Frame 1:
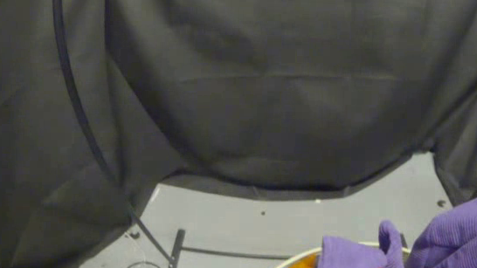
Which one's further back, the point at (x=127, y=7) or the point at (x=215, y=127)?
The point at (x=215, y=127) is deeper.
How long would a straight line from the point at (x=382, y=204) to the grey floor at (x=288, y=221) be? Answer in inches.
Straight line: 15.1 in.
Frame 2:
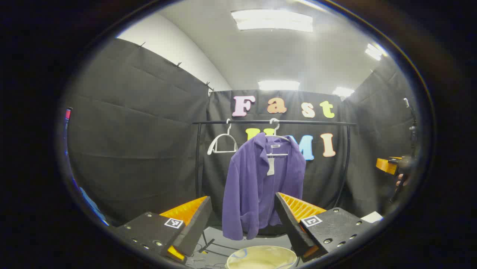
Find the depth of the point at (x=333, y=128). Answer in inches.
44.1 in from the camera.
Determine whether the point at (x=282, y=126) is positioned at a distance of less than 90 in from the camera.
Yes
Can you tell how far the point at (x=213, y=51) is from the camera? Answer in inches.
Roughly 70.9 in from the viewpoint.
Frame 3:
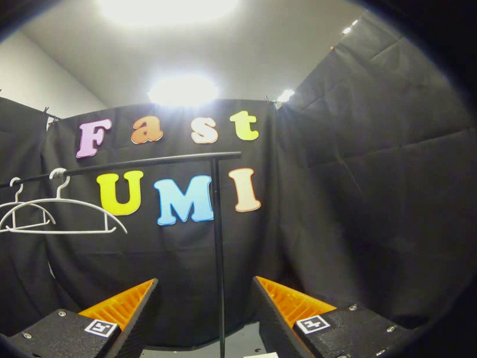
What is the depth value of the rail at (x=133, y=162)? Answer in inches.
I'd say 14.4 in.
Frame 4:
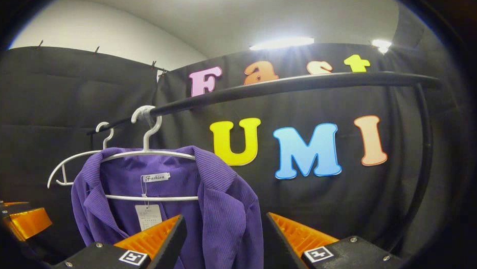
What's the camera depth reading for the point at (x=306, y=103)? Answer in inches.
Roughly 34.6 in from the viewpoint.
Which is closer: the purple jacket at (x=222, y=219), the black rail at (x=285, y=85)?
That's the black rail.
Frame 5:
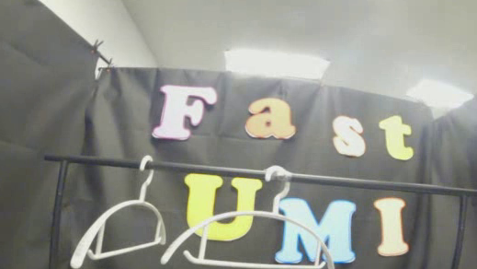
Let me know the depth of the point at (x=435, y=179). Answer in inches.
That's 49.9 in.
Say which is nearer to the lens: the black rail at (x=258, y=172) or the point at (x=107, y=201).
The black rail at (x=258, y=172), by the look of it.
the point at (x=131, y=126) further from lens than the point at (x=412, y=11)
No
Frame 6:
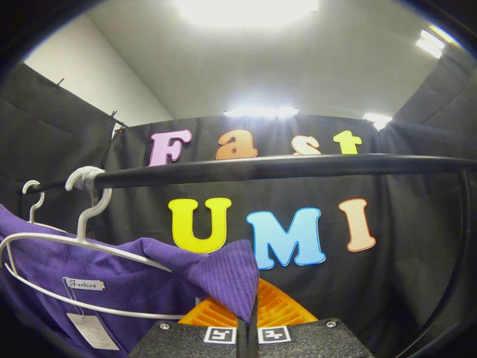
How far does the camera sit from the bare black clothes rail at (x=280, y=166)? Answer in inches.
Looks like 5.0 in.
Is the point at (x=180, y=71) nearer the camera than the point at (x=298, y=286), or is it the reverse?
The point at (x=298, y=286) is nearer the lens.
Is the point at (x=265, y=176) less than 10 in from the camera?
Yes
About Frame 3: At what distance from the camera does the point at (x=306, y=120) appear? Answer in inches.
Approximately 38.3 in.
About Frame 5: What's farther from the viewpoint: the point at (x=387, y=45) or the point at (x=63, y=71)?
The point at (x=387, y=45) is deeper.
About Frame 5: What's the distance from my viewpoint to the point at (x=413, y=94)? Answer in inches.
137.0 in from the camera.
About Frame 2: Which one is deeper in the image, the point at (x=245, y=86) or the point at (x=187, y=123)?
the point at (x=245, y=86)
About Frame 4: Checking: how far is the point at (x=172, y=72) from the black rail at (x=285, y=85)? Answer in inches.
I get 56.1 in.
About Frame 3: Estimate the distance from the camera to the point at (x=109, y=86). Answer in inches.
Approximately 82.0 in.
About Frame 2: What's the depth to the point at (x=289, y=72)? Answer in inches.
Maybe 94.3 in.
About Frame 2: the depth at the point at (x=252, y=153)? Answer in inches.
Depth: 19.1 in.
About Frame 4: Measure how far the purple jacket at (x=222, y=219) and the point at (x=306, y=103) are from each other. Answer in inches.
33.9 in or so.
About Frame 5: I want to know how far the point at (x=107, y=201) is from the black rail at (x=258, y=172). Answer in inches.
Just about 34.0 in.
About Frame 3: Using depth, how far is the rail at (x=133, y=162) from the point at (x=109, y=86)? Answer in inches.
Looks like 116.0 in.
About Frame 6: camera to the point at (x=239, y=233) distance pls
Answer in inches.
The depth is 31.8 in.
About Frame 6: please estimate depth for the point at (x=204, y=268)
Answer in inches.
I'd estimate 4.5 in.
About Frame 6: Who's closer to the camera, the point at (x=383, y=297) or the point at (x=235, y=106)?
The point at (x=383, y=297), by the look of it.
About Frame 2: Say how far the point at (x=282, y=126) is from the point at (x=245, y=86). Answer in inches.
approx 106.2 in
